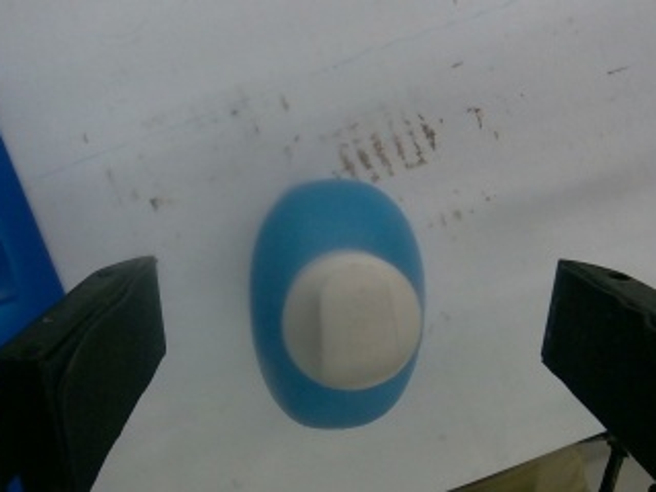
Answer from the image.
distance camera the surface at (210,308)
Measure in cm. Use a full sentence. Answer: Relative to the camera, the surface at (210,308) sits at a depth of 29 cm.
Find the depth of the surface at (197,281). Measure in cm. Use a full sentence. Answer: The camera sees the surface at (197,281) at a depth of 29 cm.
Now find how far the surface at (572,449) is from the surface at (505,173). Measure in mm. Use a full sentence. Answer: Taking depth into account, the surface at (505,173) and the surface at (572,449) are 231 mm apart.
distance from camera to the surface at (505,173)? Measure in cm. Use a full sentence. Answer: The surface at (505,173) has a depth from the camera of 30 cm.
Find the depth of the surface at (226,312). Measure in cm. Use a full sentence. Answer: The range from the camera to the surface at (226,312) is 29 cm.
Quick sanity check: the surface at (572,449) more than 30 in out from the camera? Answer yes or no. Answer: no
